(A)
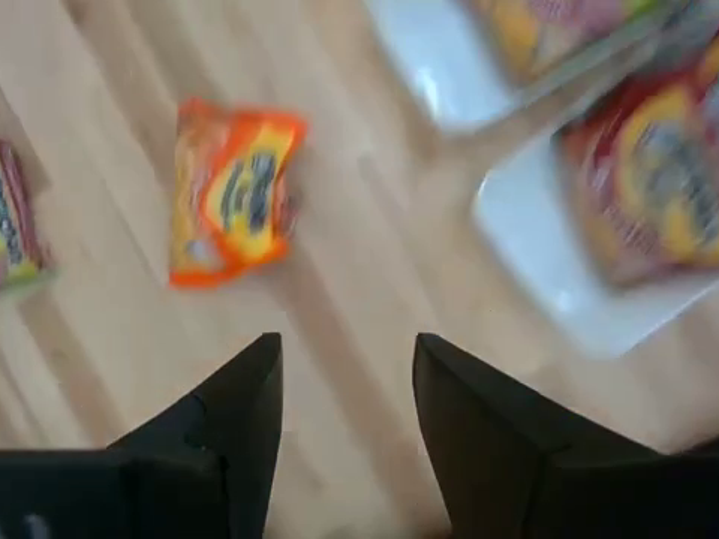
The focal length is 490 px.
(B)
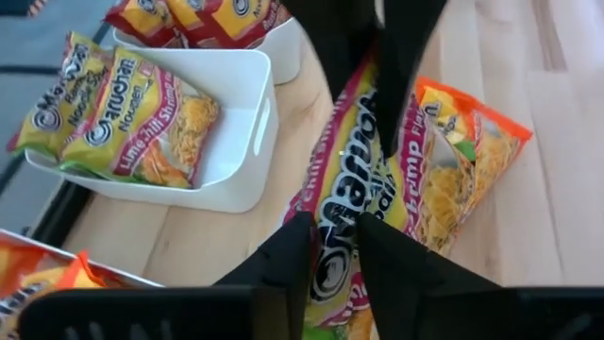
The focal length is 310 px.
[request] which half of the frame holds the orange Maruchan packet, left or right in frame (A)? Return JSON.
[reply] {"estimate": "left"}
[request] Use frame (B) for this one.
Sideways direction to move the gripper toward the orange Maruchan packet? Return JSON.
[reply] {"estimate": "left"}
